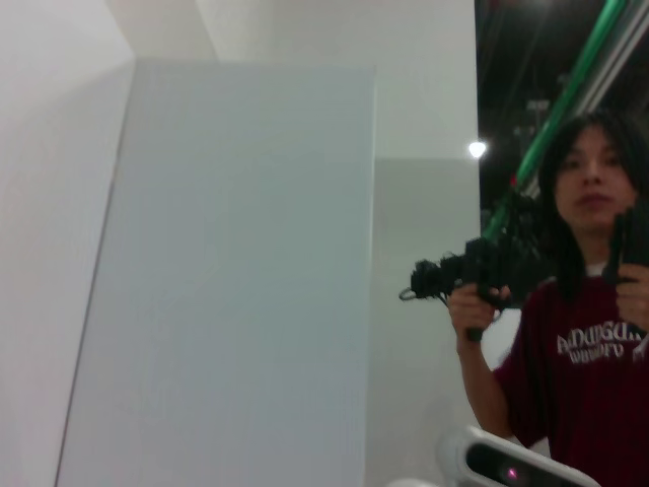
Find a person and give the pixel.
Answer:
(583, 304)

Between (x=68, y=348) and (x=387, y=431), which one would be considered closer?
(x=68, y=348)

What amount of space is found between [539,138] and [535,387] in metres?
3.608

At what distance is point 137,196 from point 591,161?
2.541 feet

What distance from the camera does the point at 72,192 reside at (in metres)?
0.817

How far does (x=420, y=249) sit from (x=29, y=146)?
57.10 inches

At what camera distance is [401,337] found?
6.258 ft

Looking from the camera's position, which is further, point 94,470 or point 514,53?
point 514,53

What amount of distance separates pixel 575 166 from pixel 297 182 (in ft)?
1.748

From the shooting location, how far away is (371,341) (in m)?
1.905

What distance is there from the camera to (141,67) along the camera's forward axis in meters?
1.009

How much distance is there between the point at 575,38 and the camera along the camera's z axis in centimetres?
413.8

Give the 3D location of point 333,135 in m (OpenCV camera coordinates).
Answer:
(0.024, -0.174, 0.966)

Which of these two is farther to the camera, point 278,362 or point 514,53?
point 514,53

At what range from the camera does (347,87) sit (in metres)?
0.996

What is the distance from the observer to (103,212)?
0.910 m

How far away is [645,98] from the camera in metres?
4.560

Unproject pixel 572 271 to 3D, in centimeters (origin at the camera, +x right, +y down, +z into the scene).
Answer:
(46.0, 4.5, 112.4)
